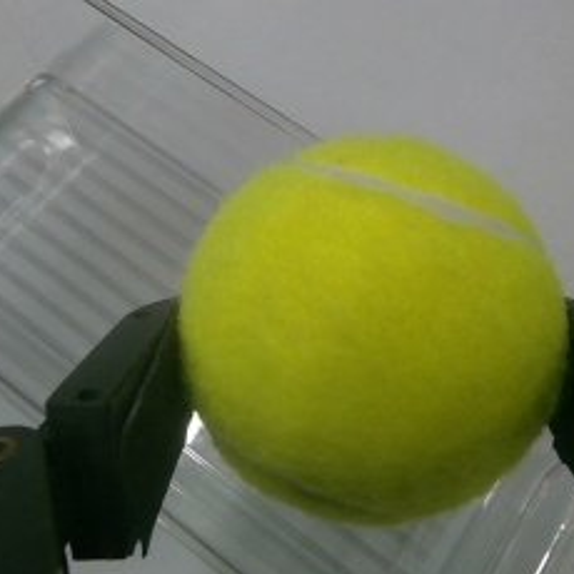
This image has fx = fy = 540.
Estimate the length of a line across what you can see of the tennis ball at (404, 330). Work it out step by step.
Physical size ≈ 6.1 cm
Edge pixels: (180, 330), (565, 330)
Size in the image = 565 - 180 = 385 px
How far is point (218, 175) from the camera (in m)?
0.223
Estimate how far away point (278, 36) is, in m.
0.244
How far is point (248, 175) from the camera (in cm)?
22.4
